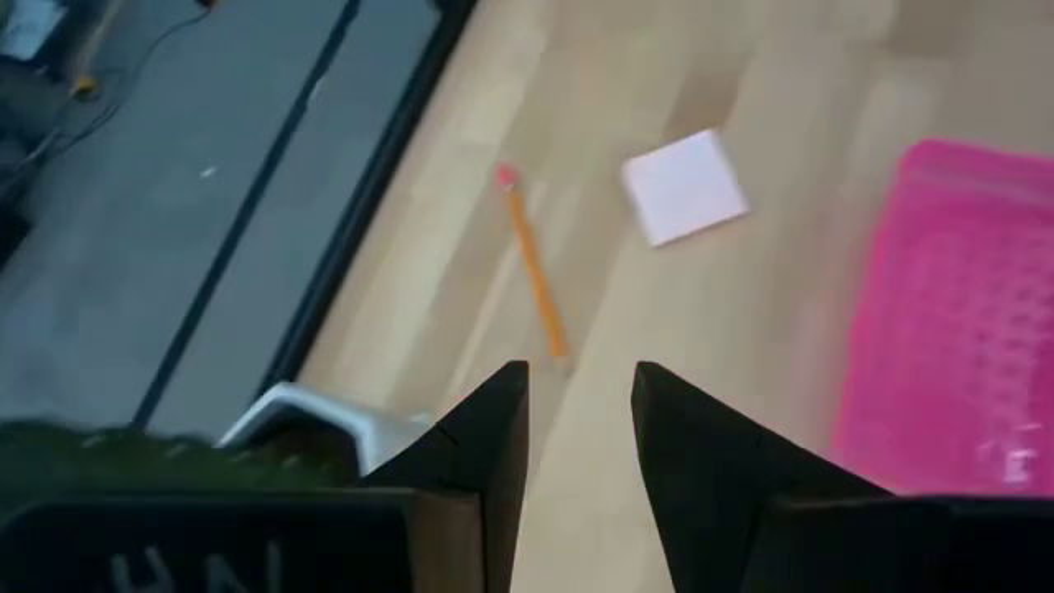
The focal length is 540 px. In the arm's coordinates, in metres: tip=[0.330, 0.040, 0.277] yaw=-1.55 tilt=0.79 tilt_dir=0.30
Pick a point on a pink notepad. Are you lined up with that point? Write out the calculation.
Pink notepad: pixel (679, 180)
Going straight down, the gripper lands at: (663, 487)
Error right in the picture ≈ 0.036 m
Error up in the picture ≈ 0.227 m
Picture right, in the arm's axes = (cos(yaw), sin(yaw)) = (cos(-1.55), sin(-1.55)) = (0.021, -1.000)
Picture up, in the arm's axes = (-sin(yaw), cos(yaw)) = (1.000, 0.021)
Move = error right × picture right + error up × picture up = 0.036 × (0.021, -1.000) + 0.227 × (1.000, 0.021) = (0.228, -0.031) m
Target = tip + move = (0.330, 0.040) + (0.228, -0.031) = (0.558, 0.009) m
Length of the move = √(0.228² + (-0.031)²) = 0.230 m
Lined up (within 0.02 m)? 0.230 ≥ 0.02, so no
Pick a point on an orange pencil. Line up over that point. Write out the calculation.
Orange pencil: pixel (506, 175)
Going straight down, the gripper lands at: (663, 487)
Error right in the picture ≈ -0.111 m
Error up in the picture ≈ 0.268 m
Picture right, in the arm's axes = (cos(yaw), sin(yaw)) = (cos(-1.55), sin(-1.55)) = (0.021, -1.000)
Picture up, in the arm's axes = (-sin(yaw), cos(yaw)) = (1.000, 0.021)
Move = error right × picture right + error up × picture up = -0.111 × (0.021, -1.000) + 0.268 × (1.000, 0.021) = (0.266, 0.117) m
Target = tip + move = (0.330, 0.040) + (0.266, 0.117) = (0.596, 0.157) m
Length of the move = √(0.266² + 0.117²) = 0.291 m
Already lined up (within 0.02 m)? 0.291 ≥ 0.02, so no
